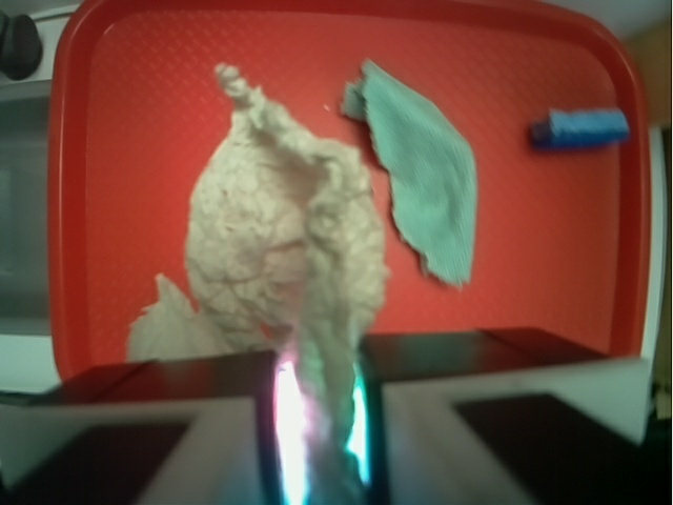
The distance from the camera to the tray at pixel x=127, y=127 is 21 centimeters.
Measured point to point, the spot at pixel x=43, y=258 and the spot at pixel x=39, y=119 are 9 centimeters apart.
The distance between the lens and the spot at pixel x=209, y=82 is 21 centimeters.
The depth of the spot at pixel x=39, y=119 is 21 centimeters.
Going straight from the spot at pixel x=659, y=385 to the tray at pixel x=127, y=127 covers 44 centimeters.
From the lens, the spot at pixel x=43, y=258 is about 22 centimeters away.
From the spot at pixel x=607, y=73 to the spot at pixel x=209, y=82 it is 28 centimeters.
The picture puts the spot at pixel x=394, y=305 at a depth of 23 centimeters.
